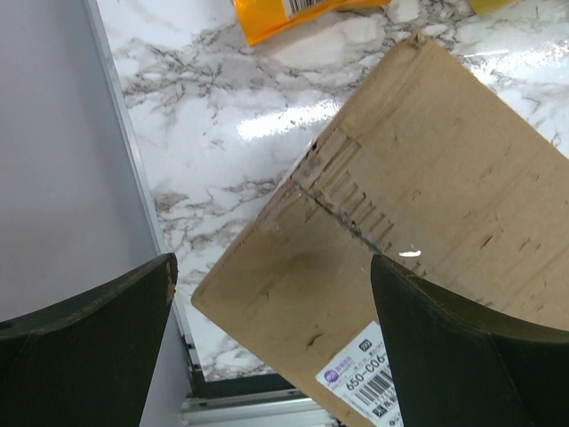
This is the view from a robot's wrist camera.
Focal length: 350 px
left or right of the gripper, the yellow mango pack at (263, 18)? left
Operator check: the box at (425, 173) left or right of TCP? right
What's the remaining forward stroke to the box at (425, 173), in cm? 4.3 centimetres
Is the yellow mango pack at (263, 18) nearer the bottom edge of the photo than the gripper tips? no
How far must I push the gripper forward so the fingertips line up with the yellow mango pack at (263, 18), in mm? 227 millimetres
